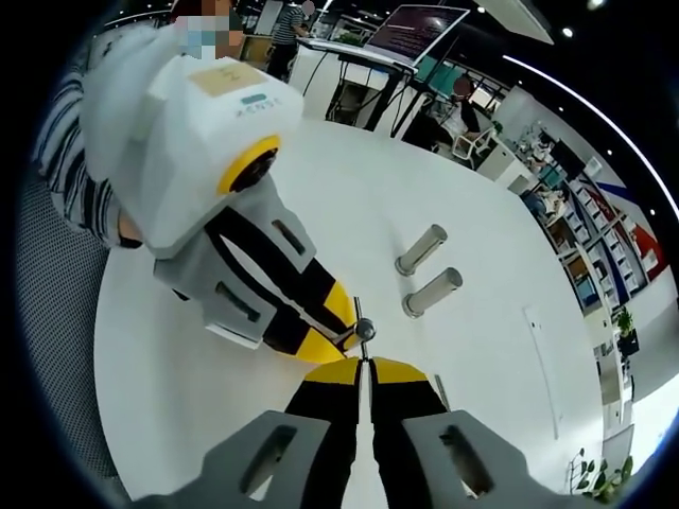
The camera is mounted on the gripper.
Input: How far off is the point at [348, 178] from the point at [499, 171]?
A: 328 cm
B: 175 cm
Output: A
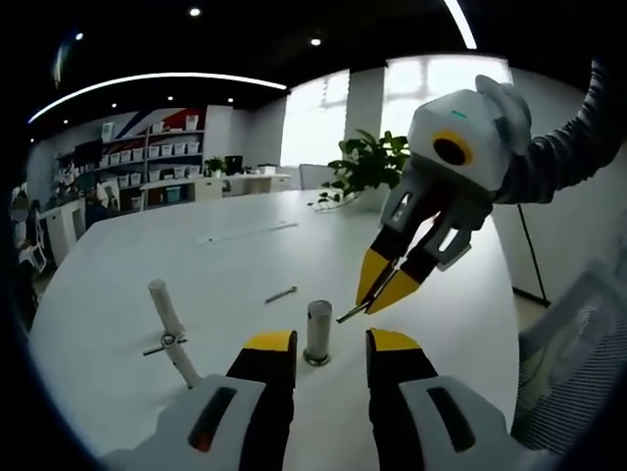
Input: How far off is the point at [394, 310] from the point at [420, 94]?
A: 462 cm
B: 289 cm
Output: B
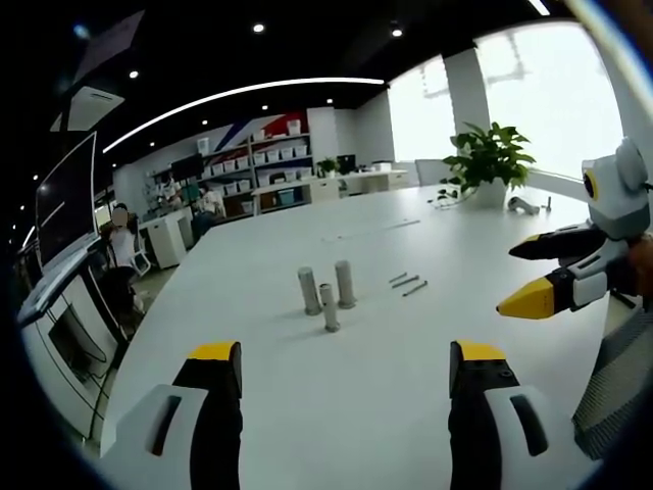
Input: How far off is the point at [357, 355] from the point at [473, 243]?
A: 39 cm
B: 19 cm
C: 79 cm
D: 161 cm
Output: A
